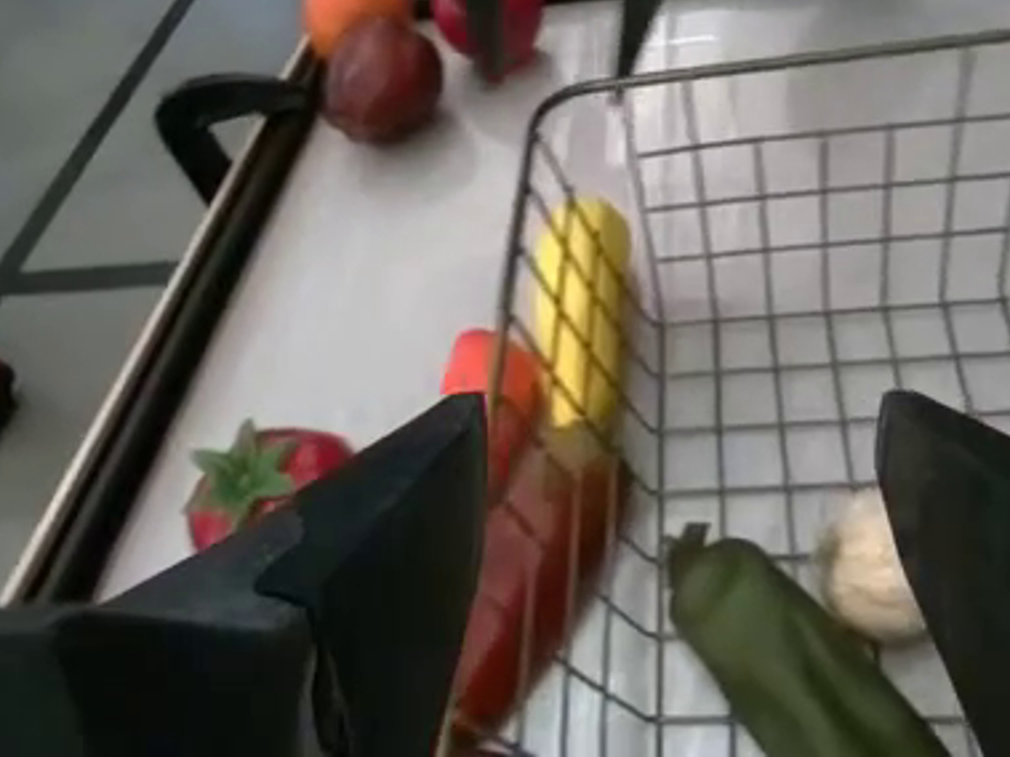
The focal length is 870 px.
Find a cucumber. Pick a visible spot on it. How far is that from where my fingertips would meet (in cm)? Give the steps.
Where the fingertips would meet: at (683, 437), depth ~ 11.0 cm
Cucumber: at (811, 691), depth ~ 26.3 cm
Forward = object depth - fingertip depth = 26.3 - 11.0 = 15.3 cm
Right of the fingertips ~ 5.4 cm
Down from the fingertips ~ 10.5 cm
Total distance = sqrt(forward**2 + right**2 + down**2) = sqrt(15.3**2 + 5.4**2 + 10.5**2) = 19.3 cm
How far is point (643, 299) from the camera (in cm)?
42.0
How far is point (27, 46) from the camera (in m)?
2.571
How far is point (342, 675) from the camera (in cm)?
6.3
